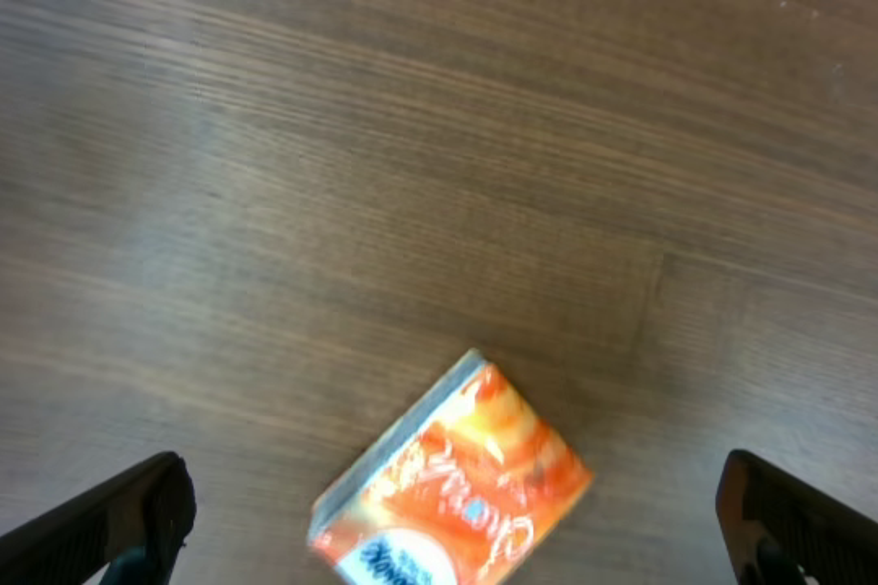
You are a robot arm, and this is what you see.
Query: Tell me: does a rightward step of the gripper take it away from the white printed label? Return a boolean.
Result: true
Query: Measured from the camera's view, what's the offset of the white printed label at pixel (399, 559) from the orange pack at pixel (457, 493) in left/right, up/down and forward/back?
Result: 16 mm to the left, 18 mm down, 3 mm back
